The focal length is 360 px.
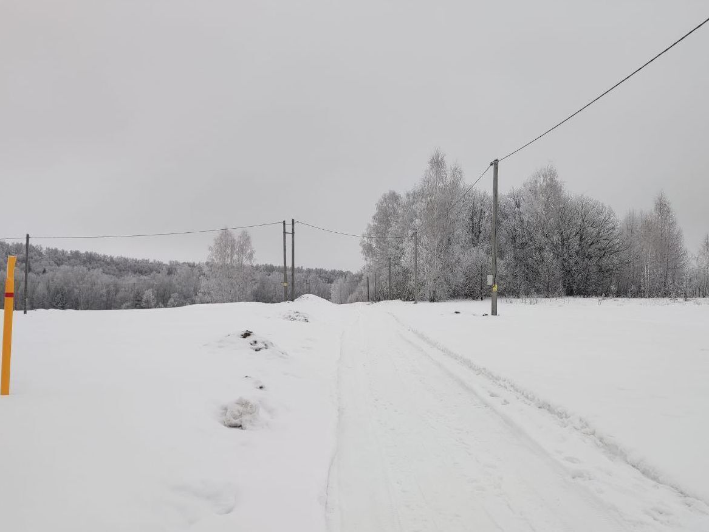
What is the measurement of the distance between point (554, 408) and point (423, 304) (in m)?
25.2

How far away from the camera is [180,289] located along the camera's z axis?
7378cm

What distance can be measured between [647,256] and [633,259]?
44.3 inches

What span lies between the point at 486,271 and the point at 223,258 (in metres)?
31.3

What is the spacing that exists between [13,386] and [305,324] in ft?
30.0

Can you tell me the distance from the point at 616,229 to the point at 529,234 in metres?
7.44

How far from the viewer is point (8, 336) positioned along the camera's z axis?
11.1 feet

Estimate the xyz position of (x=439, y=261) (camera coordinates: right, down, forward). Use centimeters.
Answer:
(770, -39, 3263)

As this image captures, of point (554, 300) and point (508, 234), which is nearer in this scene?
point (554, 300)

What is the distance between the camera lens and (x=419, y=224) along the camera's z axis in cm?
3425

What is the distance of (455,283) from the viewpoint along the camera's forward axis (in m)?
32.6

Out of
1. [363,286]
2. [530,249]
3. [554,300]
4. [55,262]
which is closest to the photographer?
[554,300]

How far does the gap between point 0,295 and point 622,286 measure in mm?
83991

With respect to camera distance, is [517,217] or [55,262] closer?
[517,217]

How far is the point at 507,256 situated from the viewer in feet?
113

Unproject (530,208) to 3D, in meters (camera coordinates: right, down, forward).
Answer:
(16.41, -5.40, 33.70)

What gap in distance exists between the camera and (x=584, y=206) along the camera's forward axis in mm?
32767

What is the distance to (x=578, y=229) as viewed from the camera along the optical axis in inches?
1268

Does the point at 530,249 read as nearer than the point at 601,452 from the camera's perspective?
No

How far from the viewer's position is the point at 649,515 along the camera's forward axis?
2.56 meters

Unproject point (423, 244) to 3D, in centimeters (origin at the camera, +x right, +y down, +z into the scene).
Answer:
(649, -205, 3379)

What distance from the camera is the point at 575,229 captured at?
32.3 m

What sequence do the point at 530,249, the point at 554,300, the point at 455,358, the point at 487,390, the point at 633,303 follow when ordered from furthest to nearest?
the point at 530,249 > the point at 554,300 > the point at 633,303 > the point at 455,358 > the point at 487,390
